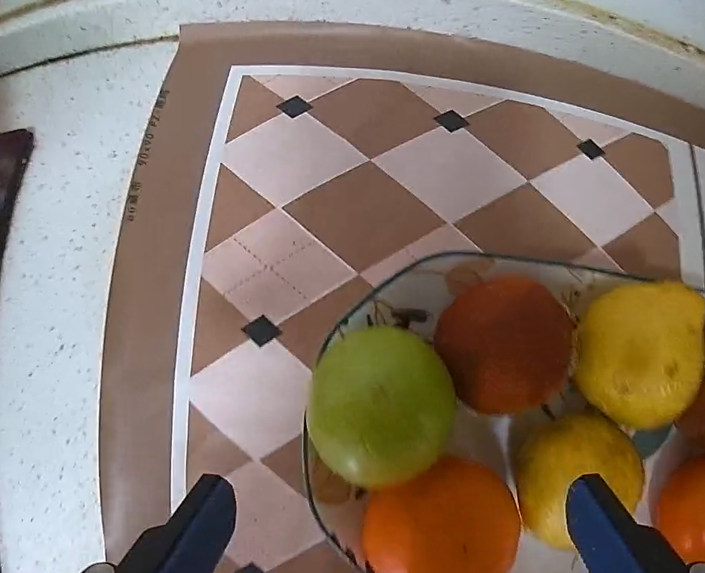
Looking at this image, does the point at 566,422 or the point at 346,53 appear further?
the point at 346,53

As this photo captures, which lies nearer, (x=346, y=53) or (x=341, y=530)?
(x=341, y=530)

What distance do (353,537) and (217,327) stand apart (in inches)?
4.46

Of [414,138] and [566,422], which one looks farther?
[414,138]

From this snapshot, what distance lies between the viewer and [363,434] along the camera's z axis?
138mm

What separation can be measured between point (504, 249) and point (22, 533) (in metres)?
0.314

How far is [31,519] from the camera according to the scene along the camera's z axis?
19.3cm

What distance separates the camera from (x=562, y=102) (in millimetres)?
239

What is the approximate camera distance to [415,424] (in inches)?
5.58

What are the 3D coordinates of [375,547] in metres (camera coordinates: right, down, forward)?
(0.007, 0.094, 0.148)

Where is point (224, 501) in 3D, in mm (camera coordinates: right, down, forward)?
(-33, 52, 104)

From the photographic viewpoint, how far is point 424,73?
0.240m

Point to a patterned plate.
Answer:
(354, 320)

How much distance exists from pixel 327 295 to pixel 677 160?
0.234 m

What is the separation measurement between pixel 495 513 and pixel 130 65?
12.19 inches

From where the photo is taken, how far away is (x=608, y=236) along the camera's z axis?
224mm

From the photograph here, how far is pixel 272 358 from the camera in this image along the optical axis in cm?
21.0

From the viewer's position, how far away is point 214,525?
97 millimetres
